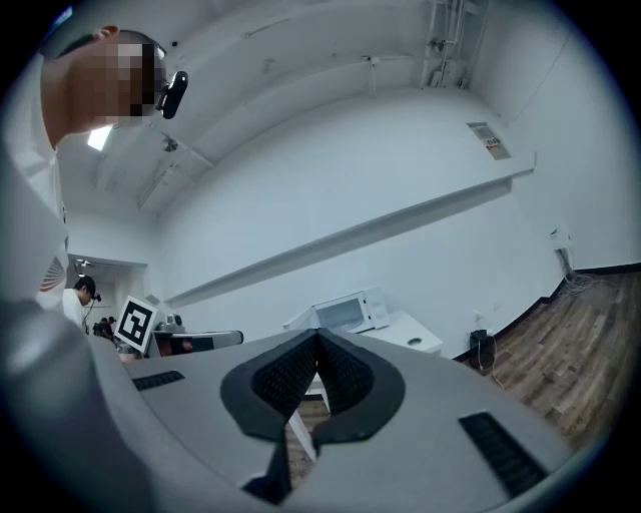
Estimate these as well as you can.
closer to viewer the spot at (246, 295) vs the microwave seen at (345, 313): the microwave seen at (345, 313)
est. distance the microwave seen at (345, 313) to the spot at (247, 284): 106 cm
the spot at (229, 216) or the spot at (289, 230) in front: the spot at (289, 230)
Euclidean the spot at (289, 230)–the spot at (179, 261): 180 cm
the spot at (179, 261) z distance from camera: 169 cm
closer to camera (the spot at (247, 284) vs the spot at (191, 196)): the spot at (247, 284)
